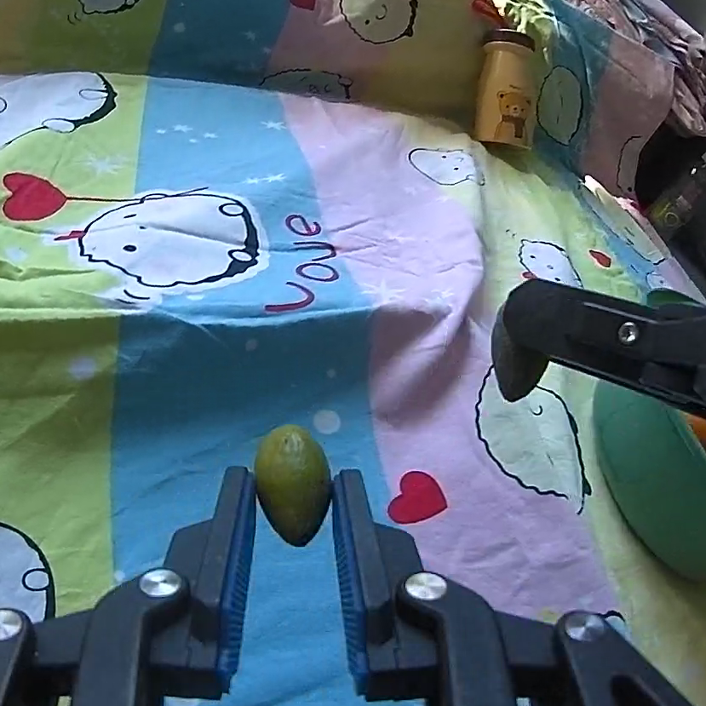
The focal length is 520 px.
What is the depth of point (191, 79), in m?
0.444
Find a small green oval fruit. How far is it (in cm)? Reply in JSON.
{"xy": [292, 501], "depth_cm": 11.4}
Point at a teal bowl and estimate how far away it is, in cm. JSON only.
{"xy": [688, 538], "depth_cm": 20.3}
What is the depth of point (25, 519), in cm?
16.8
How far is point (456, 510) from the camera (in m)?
0.213
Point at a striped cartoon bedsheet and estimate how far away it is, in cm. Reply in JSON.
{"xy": [43, 351], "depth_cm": 19.1}
